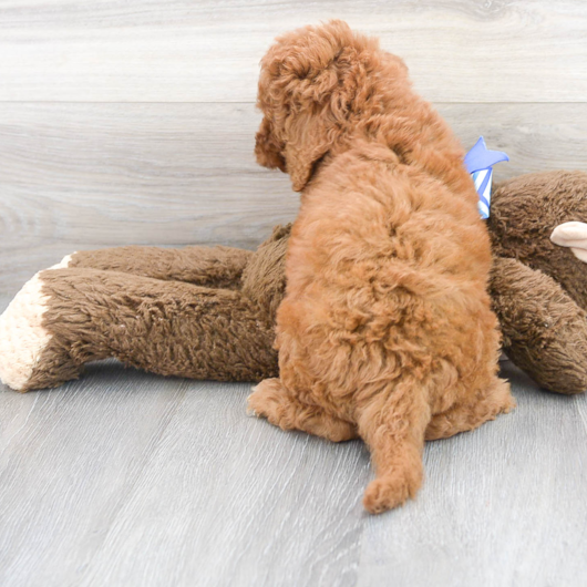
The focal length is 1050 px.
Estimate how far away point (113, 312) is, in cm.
72.3
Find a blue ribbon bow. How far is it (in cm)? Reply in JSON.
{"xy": [483, 172], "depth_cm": 74.7}
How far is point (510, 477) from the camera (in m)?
0.629
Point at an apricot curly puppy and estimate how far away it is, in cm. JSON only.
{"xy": [376, 260], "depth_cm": 64.0}
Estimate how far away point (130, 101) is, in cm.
86.4
